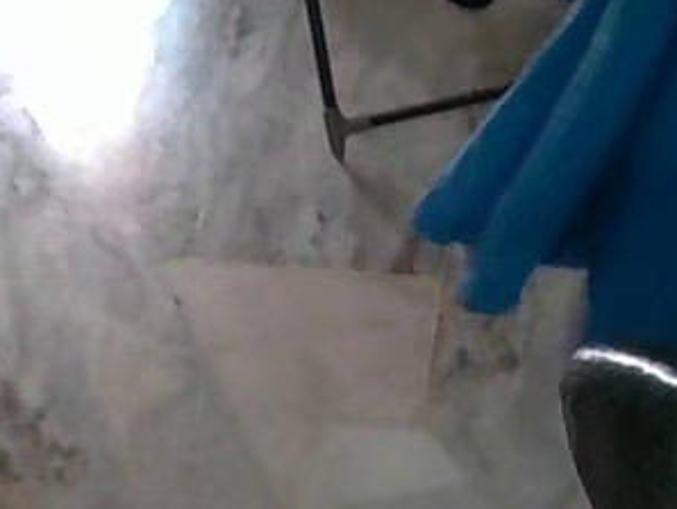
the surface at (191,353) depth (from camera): 1.013 metres
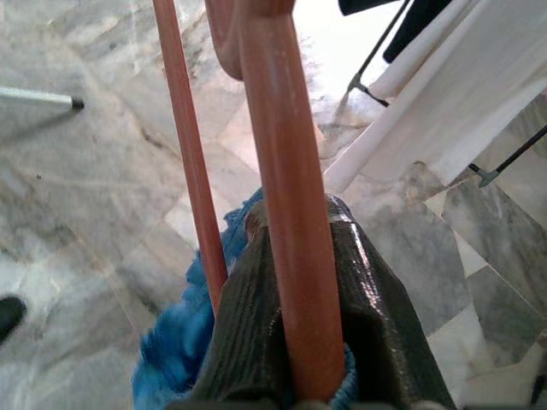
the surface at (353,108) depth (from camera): 1.190 metres
